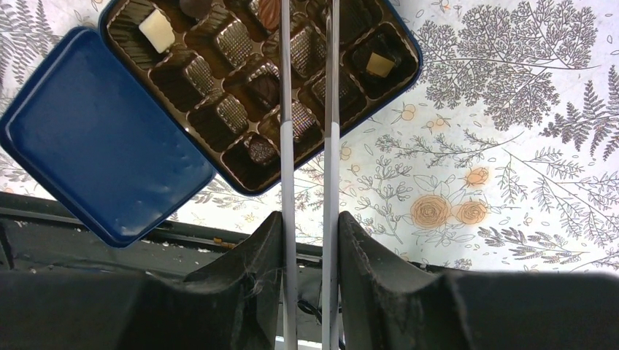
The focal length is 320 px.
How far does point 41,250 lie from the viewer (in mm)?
408

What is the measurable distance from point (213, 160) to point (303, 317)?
0.783 ft

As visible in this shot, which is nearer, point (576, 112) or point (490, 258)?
point (576, 112)

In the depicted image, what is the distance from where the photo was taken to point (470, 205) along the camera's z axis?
1.039 feet

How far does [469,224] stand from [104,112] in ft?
1.30

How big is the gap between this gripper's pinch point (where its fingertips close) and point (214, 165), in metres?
0.15

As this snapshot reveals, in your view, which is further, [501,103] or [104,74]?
[104,74]

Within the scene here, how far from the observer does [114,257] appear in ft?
1.31

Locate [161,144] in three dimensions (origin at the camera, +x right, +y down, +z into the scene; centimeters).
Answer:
(-15.8, -3.6, 33.0)

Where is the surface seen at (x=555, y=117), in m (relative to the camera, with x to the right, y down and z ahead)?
(0.214, -0.054, 0.275)

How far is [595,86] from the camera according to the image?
26.3cm

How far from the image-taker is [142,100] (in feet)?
1.03

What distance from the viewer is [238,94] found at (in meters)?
0.27

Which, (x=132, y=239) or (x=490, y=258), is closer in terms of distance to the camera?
(x=490, y=258)

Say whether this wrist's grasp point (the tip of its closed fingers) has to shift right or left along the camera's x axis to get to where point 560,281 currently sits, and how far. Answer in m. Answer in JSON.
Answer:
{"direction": "right", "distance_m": 0.027}

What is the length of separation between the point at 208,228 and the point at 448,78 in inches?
11.67

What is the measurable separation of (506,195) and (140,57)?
1.165ft

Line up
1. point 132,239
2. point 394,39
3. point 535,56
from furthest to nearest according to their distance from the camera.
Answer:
point 132,239
point 535,56
point 394,39

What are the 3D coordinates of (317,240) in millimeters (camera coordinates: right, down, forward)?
(6, 70, 354)

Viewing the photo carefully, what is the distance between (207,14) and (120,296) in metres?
0.26

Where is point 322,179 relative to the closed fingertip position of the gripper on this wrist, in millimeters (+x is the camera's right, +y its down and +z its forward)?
(11, -17, 175)

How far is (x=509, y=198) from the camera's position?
309 millimetres

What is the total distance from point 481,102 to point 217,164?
238 mm

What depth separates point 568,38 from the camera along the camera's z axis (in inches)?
9.89

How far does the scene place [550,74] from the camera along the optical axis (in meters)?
0.26

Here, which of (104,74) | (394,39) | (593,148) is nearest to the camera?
(394,39)

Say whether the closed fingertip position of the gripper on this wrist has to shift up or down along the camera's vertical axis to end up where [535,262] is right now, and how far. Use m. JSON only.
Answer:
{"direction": "down", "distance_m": 0.071}
